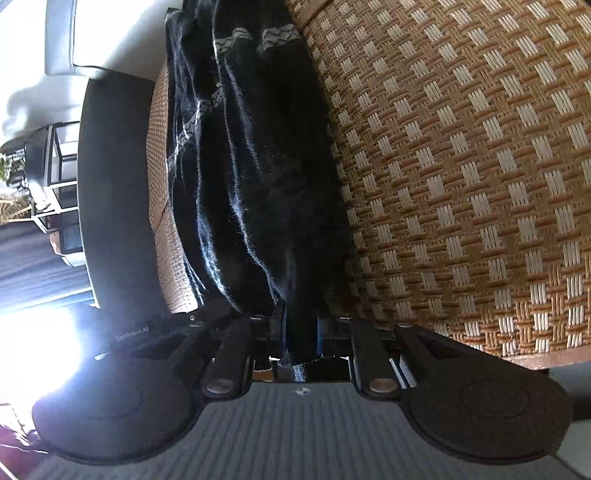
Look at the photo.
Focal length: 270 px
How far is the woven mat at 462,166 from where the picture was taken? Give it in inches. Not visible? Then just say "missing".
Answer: ~4.1 inches
